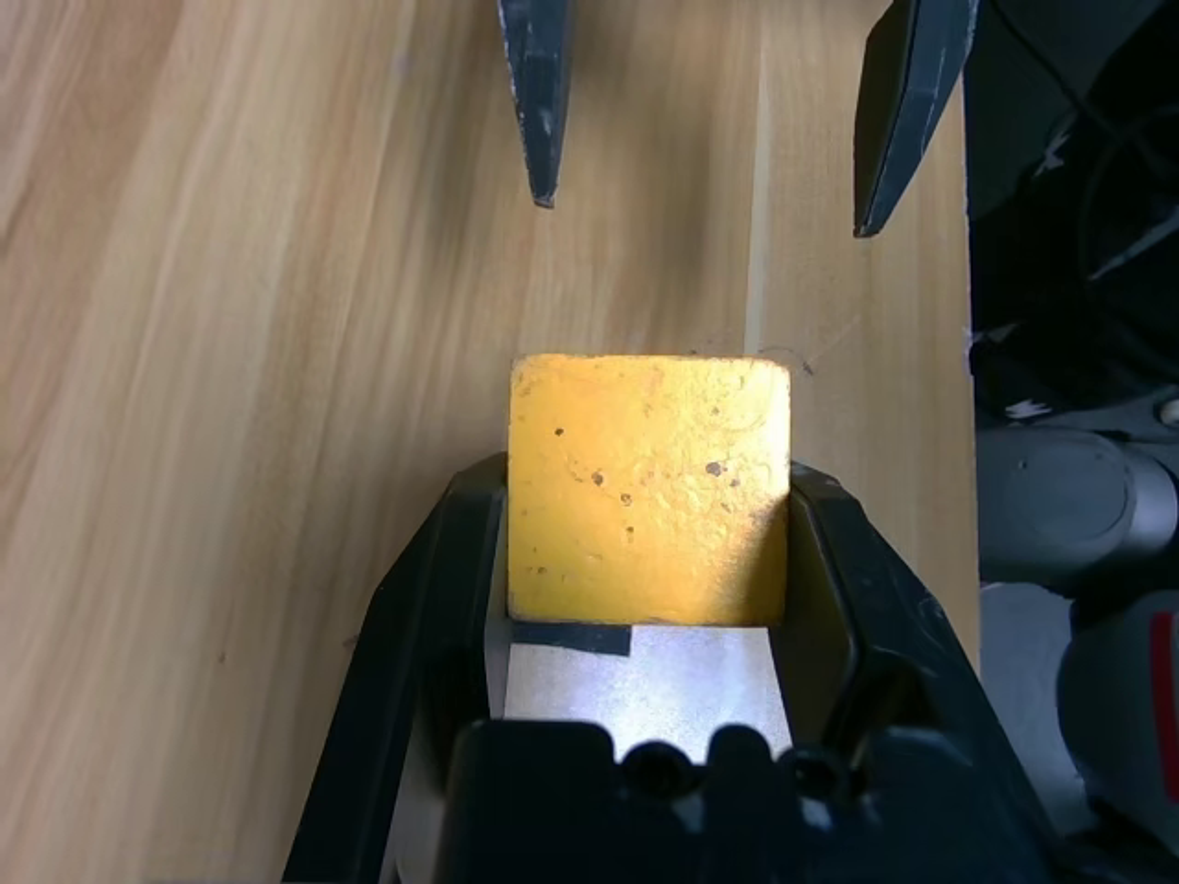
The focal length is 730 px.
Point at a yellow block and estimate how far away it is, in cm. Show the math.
Location: (649, 461)
Endpoints: (508, 488), (786, 492)
Span in pixels = √((786 - 508)² + (492 - 488)²) = 278 px
Real span ≈ 4.0 cm
Distance from the camera = focal length · real span / span in pixels = 730 · 4.0 / 278 = 10.5 cm
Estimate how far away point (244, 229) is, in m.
0.249
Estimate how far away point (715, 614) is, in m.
0.103
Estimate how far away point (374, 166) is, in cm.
26.3
